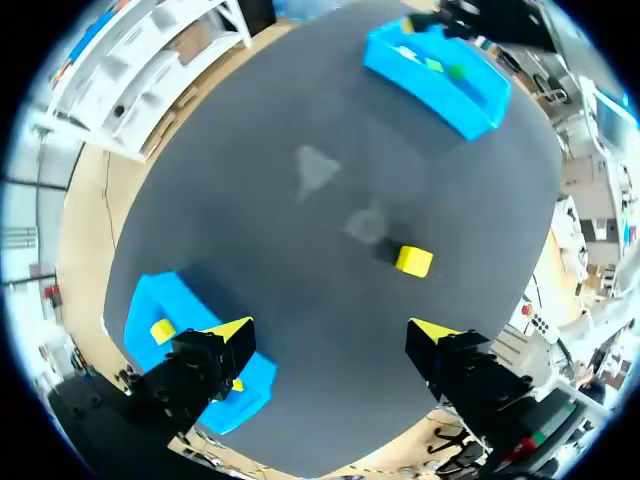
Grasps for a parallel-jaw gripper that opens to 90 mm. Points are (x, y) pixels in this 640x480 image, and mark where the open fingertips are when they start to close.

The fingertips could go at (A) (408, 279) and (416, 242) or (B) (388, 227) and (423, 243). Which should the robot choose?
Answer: A

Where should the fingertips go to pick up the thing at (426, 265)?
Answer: [[398, 284], [423, 237]]

